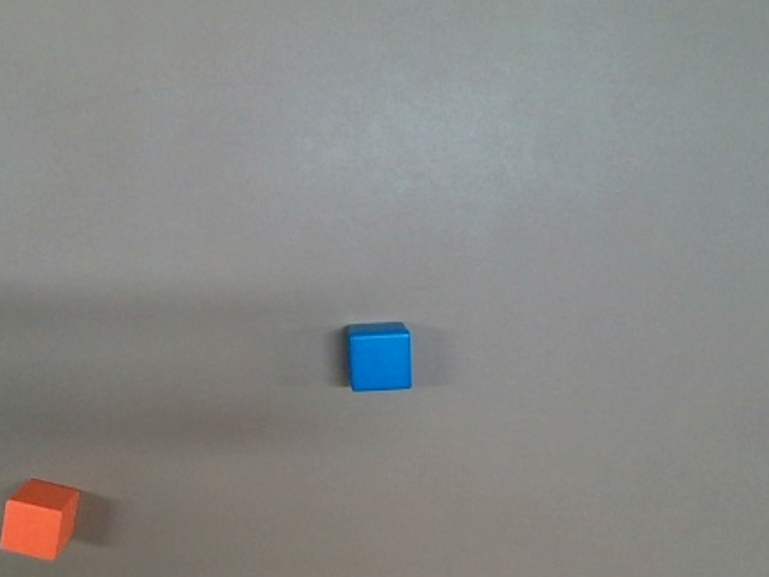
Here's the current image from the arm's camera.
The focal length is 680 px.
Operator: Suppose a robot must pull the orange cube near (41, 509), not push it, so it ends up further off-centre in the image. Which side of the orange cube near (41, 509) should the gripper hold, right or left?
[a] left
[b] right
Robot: [a] left
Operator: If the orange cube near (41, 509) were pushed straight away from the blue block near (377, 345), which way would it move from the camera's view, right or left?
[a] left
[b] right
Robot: [a] left
